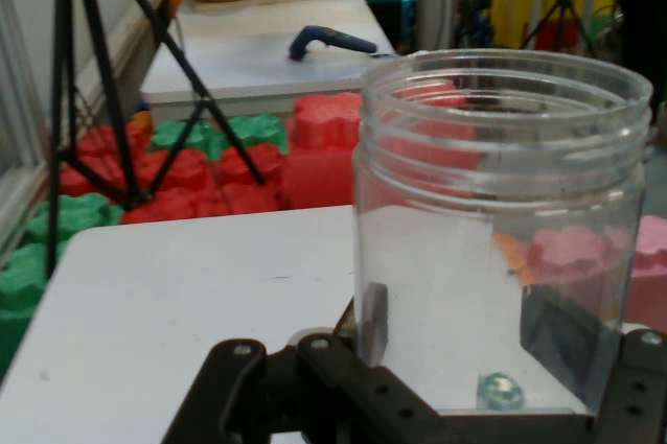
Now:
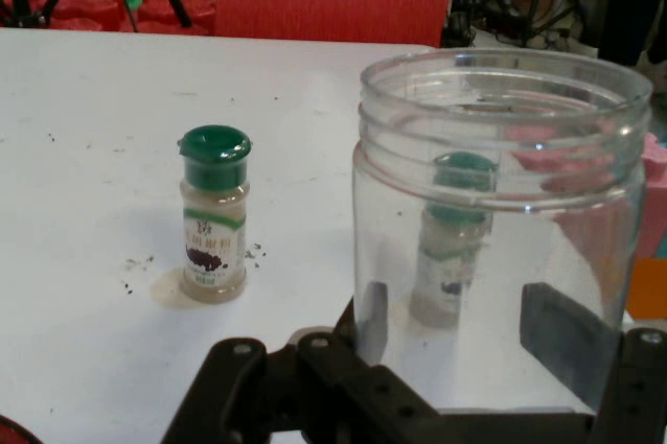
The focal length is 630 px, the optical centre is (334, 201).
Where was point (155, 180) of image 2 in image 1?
hidden
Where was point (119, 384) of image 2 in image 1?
out of view
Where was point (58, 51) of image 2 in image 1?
[179, 245]
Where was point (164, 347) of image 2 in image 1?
out of view
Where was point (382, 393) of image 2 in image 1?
on the gripper
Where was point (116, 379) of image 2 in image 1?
out of view
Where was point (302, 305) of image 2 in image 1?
out of view
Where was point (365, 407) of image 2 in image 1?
on the gripper
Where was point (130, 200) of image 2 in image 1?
hidden
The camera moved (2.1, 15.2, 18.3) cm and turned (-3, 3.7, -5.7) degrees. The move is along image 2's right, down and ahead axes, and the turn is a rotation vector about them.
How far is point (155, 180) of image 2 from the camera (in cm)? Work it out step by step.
Same point in image 1: hidden, so can't triangulate
Estimated depth ≈ 48.7 cm
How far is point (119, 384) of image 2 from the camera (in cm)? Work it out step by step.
Same point in image 1: out of view, so can't triangulate
Estimated depth ≈ 32.4 cm
